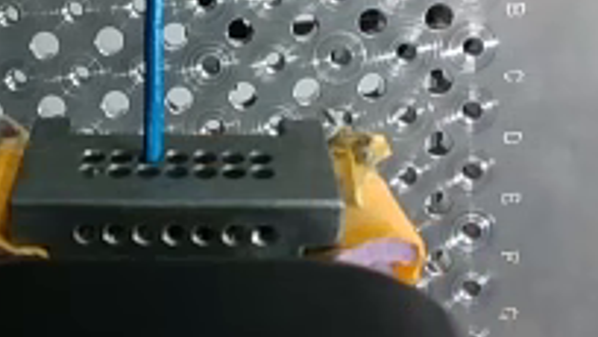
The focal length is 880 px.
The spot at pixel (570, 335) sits 0.318 metres from the camera.
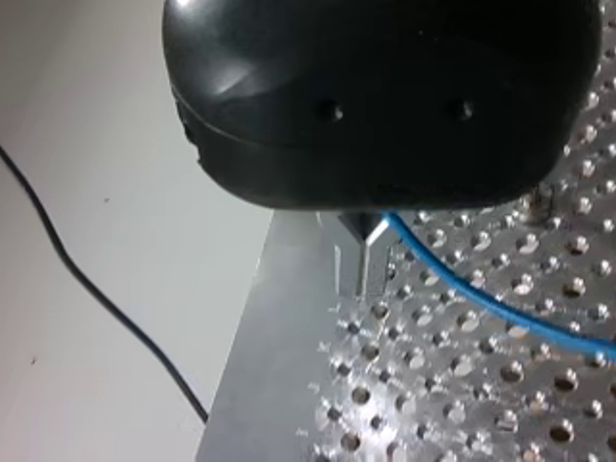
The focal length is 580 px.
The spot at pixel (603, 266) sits 0.243 metres from the camera.
